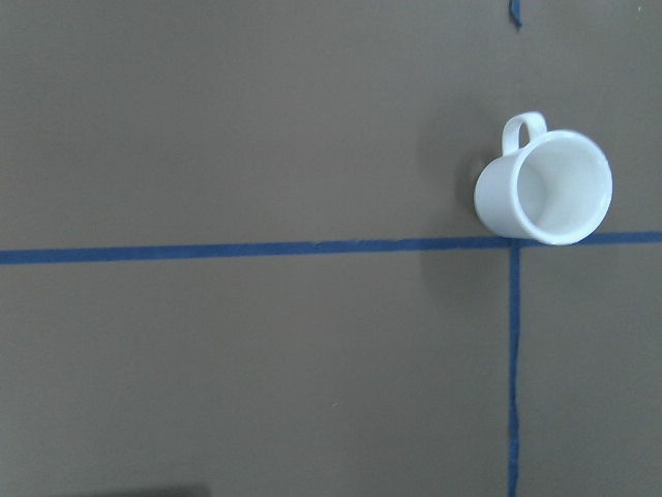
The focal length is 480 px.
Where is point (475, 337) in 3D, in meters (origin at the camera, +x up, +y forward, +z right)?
(-0.071, 0.396, 0.119)

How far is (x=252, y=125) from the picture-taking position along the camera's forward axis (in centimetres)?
36.4

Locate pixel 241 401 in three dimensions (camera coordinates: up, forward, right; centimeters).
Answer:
(-11.6, 36.8, -6.9)

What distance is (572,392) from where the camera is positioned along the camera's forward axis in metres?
0.410

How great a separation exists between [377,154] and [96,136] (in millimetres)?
209

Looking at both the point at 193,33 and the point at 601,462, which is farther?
the point at 601,462

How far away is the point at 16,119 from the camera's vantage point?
1.111 feet

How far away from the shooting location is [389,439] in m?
0.387

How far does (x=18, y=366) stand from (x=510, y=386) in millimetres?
381

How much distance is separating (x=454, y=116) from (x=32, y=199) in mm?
325

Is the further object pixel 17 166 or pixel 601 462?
pixel 601 462

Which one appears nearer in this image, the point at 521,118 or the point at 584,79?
the point at 521,118

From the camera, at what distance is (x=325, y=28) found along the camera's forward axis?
0.372 meters

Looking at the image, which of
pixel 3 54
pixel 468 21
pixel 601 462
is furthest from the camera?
pixel 601 462

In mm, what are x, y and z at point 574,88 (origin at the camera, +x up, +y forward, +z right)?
(137, 404, 205)

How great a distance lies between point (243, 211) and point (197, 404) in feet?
0.492

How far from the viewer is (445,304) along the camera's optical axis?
15.39 inches

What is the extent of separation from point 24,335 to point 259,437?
7.35 inches

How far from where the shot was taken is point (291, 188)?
1.212 ft

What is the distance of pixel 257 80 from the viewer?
14.31 inches

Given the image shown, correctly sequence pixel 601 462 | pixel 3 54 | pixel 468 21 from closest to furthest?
pixel 3 54 → pixel 468 21 → pixel 601 462

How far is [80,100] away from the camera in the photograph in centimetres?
34.5

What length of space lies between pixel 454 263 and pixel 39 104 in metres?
0.333
